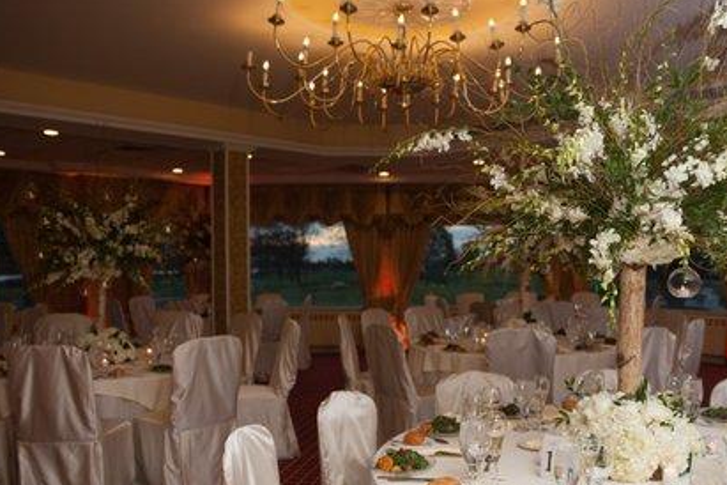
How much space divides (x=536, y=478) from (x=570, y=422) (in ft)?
0.78

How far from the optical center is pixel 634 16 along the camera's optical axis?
4814mm

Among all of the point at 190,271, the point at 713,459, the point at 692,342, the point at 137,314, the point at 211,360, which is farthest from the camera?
the point at 190,271

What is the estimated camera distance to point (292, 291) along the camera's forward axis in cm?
1383

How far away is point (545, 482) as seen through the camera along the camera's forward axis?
2582mm

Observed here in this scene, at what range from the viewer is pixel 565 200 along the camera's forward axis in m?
2.62

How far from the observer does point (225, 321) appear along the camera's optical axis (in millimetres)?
8572

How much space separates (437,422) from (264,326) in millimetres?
7079

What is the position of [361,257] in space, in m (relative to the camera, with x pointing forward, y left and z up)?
(13.02, 0.02, -0.27)

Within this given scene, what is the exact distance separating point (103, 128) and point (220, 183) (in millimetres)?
1578

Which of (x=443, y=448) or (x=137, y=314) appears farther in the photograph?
(x=137, y=314)

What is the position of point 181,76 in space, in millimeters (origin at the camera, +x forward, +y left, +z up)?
(6761, 1586, 1440)

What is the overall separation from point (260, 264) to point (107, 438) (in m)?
9.04

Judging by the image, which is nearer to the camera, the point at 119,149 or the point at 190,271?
the point at 119,149

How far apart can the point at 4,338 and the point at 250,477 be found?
739 centimetres

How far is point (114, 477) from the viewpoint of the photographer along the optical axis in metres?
4.91

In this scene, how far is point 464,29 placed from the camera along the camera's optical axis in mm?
5259

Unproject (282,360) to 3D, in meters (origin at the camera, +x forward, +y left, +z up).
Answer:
(6.12, 0.66, -0.96)

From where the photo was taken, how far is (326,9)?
489 centimetres

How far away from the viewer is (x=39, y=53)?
5.99m

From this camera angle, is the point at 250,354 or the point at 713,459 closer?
the point at 713,459

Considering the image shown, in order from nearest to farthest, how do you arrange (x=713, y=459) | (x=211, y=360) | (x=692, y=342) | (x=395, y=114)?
1. (x=713, y=459)
2. (x=211, y=360)
3. (x=692, y=342)
4. (x=395, y=114)

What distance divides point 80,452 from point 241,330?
3.14 m
